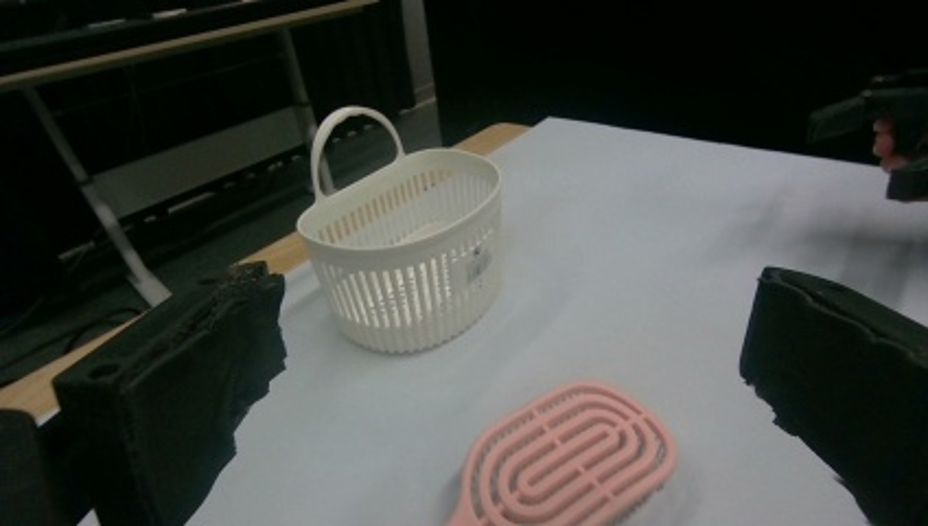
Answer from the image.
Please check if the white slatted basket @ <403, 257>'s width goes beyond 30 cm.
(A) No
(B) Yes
(A) No
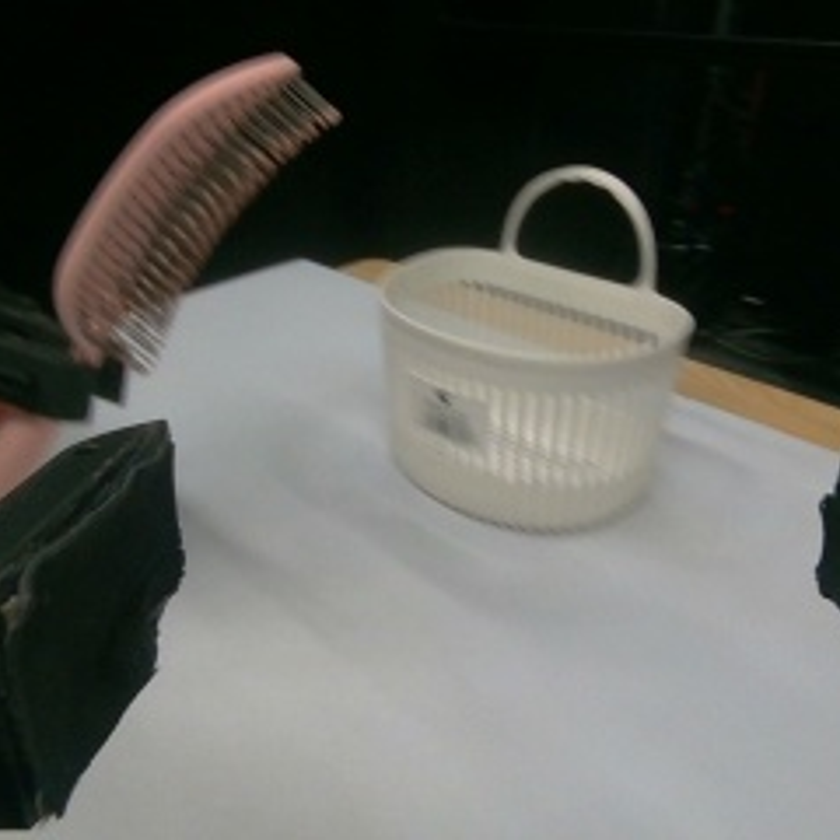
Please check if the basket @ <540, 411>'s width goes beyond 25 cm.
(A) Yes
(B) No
(B) No
